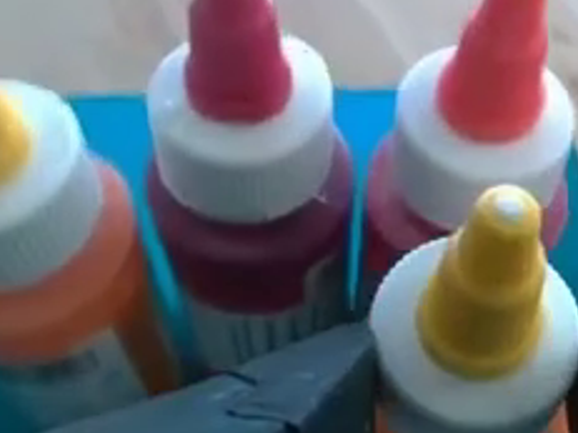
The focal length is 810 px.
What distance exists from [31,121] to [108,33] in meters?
0.152

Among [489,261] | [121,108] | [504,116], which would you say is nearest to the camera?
[489,261]

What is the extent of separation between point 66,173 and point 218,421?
5.3 cm

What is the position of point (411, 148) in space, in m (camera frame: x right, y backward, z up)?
(0.018, -0.117, 0.010)

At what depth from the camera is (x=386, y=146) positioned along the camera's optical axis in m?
0.129

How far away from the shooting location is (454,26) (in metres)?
0.259

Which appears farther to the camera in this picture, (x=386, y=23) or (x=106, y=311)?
(x=386, y=23)

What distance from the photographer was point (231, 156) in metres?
0.115

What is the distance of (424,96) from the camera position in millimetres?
117

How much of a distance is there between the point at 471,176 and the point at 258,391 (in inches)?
2.02

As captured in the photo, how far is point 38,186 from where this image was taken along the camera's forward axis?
10.9 centimetres

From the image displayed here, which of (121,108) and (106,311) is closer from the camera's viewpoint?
(106,311)

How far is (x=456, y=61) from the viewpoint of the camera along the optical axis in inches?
4.36

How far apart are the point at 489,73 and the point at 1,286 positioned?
0.072 m

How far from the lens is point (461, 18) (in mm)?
260

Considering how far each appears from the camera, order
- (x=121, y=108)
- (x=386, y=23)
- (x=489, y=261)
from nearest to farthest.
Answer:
1. (x=489, y=261)
2. (x=121, y=108)
3. (x=386, y=23)

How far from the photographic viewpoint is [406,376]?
9.4cm

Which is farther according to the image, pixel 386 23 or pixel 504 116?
pixel 386 23

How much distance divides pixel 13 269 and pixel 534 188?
7.3 centimetres

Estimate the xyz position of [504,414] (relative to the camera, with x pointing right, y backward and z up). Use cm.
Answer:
(2.5, -9.1, -2.3)

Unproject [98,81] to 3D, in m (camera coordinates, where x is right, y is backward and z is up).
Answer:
(-0.054, -0.246, 0.039)

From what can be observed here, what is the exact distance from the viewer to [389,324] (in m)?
0.098

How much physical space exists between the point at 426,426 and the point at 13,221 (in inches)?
2.26
